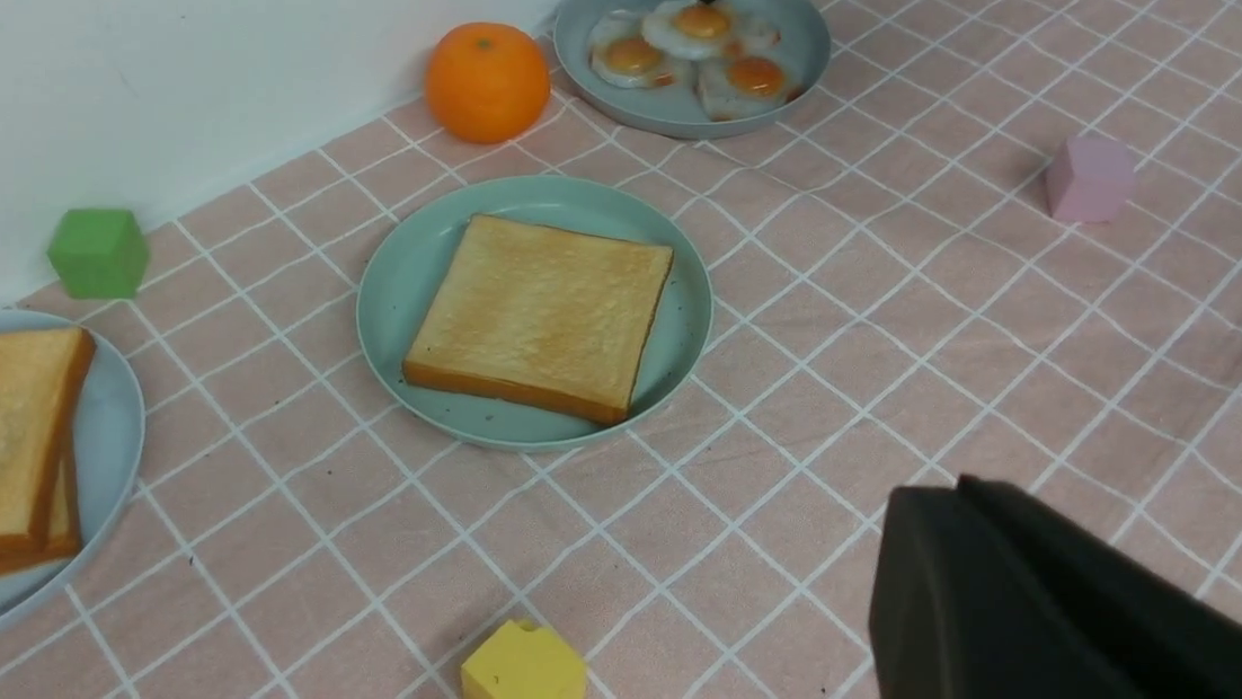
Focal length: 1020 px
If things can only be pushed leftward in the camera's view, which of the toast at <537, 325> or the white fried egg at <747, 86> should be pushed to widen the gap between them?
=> The toast
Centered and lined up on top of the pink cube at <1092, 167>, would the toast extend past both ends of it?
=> Yes
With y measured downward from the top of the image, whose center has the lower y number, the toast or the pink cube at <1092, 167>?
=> The pink cube
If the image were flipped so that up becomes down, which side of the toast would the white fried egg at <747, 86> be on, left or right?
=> Right
